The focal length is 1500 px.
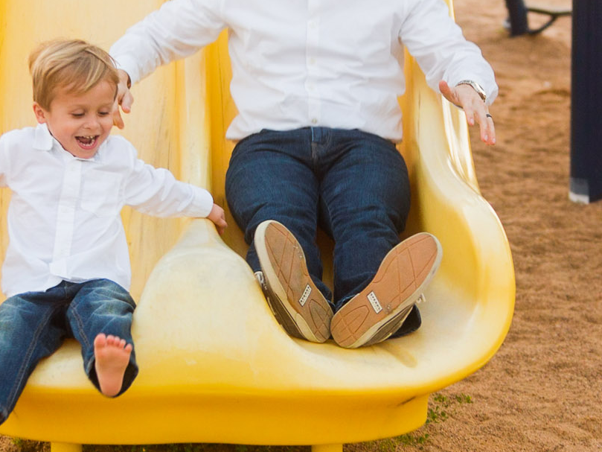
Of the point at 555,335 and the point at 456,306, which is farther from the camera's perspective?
the point at 555,335

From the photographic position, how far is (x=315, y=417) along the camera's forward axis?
333 centimetres

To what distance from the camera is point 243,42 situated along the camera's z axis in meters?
4.08

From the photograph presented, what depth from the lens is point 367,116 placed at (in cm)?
401

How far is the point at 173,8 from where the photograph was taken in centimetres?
404

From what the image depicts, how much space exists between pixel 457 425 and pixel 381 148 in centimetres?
81

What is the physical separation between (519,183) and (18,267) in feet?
12.5

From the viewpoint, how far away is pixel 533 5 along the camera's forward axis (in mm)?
10804

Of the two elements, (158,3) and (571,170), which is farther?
(571,170)

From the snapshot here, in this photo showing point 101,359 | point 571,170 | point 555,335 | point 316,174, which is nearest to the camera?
point 101,359

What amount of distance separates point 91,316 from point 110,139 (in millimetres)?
478

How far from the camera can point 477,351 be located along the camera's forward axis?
333cm

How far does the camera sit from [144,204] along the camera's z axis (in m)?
3.58

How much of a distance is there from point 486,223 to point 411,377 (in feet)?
1.80

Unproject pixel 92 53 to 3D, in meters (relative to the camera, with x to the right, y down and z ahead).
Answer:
(-0.47, -0.39, 3.41)

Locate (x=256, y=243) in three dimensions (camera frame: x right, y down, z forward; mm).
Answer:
(-99, 38, 3342)

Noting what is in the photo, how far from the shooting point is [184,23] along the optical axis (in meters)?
4.04

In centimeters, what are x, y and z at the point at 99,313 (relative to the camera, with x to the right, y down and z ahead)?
(-44, 19, 328)

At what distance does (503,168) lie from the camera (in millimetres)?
7167

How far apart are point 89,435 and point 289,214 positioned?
77cm

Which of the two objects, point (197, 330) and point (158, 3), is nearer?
point (197, 330)

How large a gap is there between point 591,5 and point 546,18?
14.9 ft

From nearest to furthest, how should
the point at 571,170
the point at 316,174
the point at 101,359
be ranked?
the point at 101,359 < the point at 316,174 < the point at 571,170
